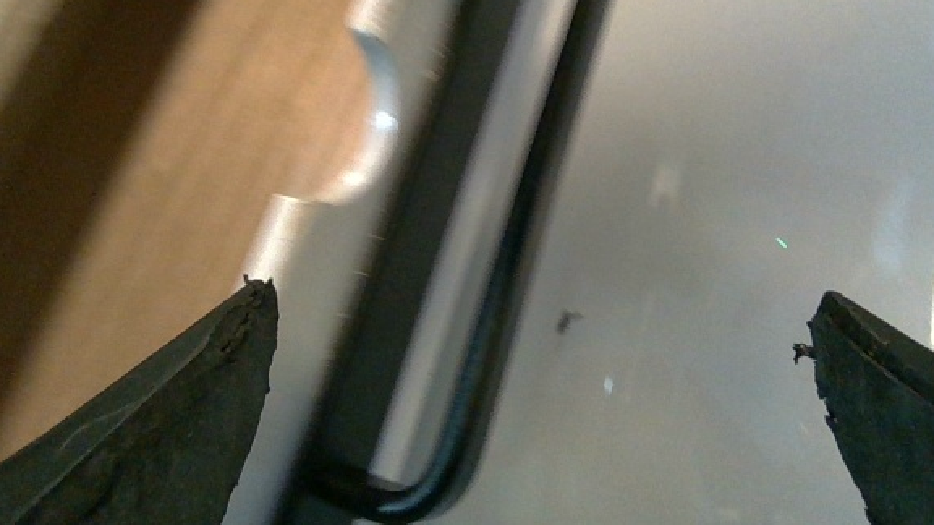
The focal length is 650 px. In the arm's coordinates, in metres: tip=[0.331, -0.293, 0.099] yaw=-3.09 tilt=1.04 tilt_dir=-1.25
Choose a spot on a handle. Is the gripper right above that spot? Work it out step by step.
Handle: pixel (525, 245)
Spot straight below the gripper: (697, 424)
Offset right in the picture: about -0.012 m
Offset up in the picture: about 0.023 m
Picture right, in the arm's axes = (cos(yaw), sin(yaw)) = (cos(-3.09), sin(-3.09)) = (-0.999, -0.052)
Picture up, in the arm's axes = (-sin(yaw), cos(yaw)) = (0.052, -0.999)
Move = offset right * picture right + offset up * picture up = -0.012 * (-0.999, -0.052) + 0.023 * (0.052, -0.999) = (0.013, -0.022) m
Target = tip + move = (0.331, -0.293) + (0.013, -0.022) = (0.344, -0.315) m
Length of the move = sqrt(0.013^2 + (-0.022)^2) = 0.026 m
Lined up (within 0.02 m)? 0.026 >= 0.02, so no
